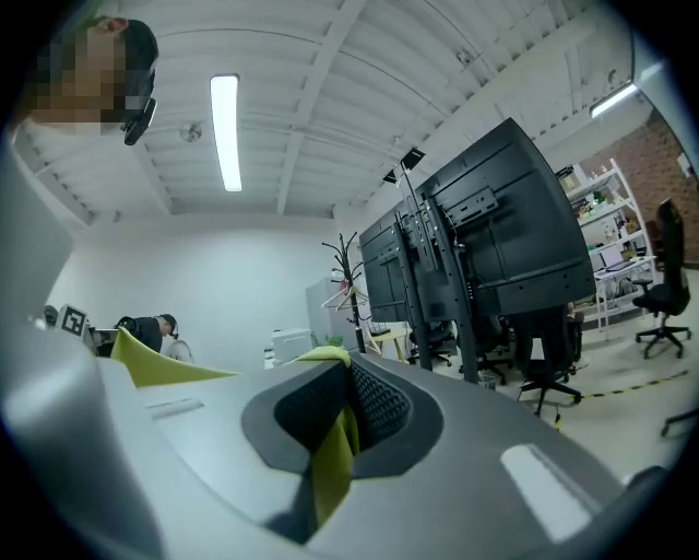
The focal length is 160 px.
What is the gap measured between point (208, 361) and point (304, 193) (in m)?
2.554

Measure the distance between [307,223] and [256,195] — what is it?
87.3 centimetres

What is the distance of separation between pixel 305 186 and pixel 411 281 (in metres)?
2.128

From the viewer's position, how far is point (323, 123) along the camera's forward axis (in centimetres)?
127.5

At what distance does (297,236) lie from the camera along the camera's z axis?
2.360 m

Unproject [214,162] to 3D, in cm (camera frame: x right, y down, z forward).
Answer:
(-151.6, -126.1, 131.2)

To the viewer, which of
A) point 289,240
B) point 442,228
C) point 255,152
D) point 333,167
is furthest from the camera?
point 289,240

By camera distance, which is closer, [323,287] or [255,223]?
[323,287]

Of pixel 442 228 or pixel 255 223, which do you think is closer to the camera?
pixel 442 228

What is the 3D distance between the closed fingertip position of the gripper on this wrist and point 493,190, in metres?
0.645

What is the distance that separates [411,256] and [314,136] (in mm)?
1397

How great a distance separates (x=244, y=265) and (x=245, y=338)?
917 millimetres

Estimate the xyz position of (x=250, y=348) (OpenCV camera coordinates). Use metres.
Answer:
(-1.194, 0.873, 1.708)

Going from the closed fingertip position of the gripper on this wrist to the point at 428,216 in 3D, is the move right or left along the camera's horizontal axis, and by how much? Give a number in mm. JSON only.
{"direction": "right", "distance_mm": 310}

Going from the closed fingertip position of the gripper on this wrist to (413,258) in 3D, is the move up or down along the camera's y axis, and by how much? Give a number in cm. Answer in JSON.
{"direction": "up", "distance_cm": 13.3}

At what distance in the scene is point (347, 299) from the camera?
3.813ft

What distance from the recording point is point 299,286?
218.1 centimetres

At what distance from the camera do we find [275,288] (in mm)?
2033

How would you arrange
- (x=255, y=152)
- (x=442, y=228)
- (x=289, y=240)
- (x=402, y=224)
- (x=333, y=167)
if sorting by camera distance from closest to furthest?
(x=442, y=228) → (x=402, y=224) → (x=255, y=152) → (x=333, y=167) → (x=289, y=240)

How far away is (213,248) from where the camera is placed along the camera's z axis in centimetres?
177.0

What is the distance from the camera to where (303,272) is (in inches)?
88.76

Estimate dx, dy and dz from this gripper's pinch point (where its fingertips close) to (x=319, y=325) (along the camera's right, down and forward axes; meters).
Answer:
(-0.352, 0.525, 1.740)

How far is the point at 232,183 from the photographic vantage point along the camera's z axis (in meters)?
1.294

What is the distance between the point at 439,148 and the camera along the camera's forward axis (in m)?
1.507

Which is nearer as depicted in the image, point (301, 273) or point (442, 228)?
point (442, 228)

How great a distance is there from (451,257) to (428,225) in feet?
0.601

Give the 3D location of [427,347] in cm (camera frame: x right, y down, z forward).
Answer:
(32.7, 30.5, 63.2)
